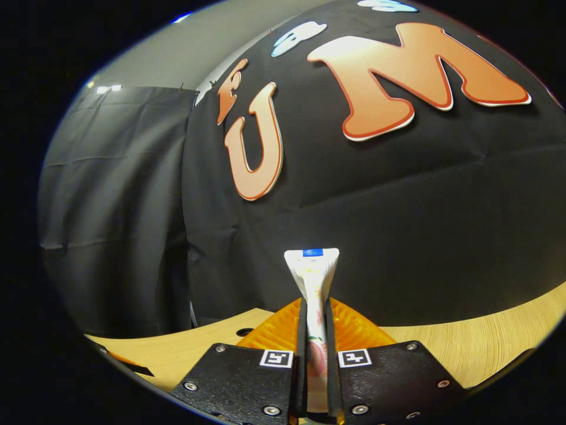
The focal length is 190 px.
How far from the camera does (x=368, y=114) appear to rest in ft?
0.742

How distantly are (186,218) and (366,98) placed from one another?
71.8 centimetres

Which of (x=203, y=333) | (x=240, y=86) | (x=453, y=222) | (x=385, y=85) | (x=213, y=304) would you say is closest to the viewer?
(x=453, y=222)

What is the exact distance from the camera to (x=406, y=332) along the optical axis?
0.213 metres

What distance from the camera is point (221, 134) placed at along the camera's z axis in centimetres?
60.4

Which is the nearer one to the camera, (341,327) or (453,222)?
(341,327)

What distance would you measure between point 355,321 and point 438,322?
0.253m

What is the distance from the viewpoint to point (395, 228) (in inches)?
9.00

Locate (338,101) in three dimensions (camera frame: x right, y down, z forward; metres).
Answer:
(0.085, -0.217, 0.259)

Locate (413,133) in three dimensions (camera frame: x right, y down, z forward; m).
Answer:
(0.167, -0.124, 0.187)

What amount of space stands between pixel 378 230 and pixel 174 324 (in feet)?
2.631

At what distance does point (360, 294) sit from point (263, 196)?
0.312m

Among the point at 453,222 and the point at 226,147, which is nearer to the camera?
the point at 453,222

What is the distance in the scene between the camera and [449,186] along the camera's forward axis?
0.541ft

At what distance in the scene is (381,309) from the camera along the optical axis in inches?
9.87

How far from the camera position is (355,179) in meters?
0.265

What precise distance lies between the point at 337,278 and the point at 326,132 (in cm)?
29.5

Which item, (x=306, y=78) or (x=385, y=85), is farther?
(x=306, y=78)

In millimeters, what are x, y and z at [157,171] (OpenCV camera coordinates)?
(-537, -195, 646)

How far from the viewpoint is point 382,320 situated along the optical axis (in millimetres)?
250

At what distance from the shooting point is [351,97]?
24.0 centimetres

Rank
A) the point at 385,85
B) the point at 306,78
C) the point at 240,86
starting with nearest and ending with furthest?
the point at 385,85 < the point at 306,78 < the point at 240,86

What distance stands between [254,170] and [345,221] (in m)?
0.271
